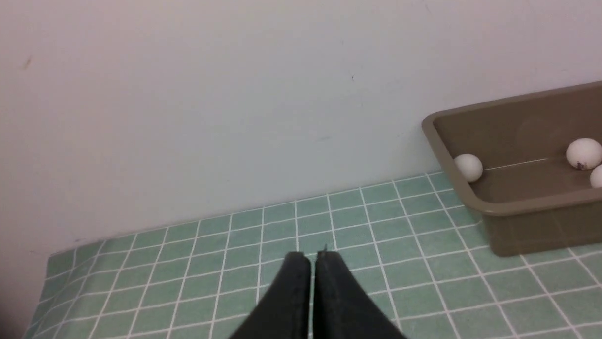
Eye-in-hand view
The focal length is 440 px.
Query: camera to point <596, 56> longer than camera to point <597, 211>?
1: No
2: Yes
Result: 2
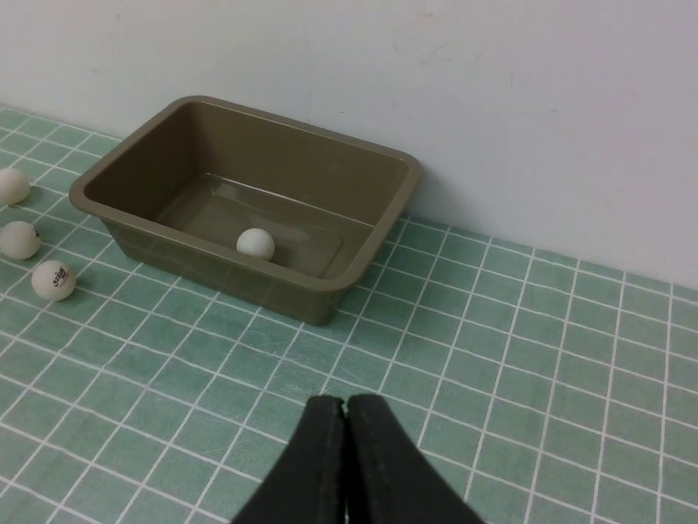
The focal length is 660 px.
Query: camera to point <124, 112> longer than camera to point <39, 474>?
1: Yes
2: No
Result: 1
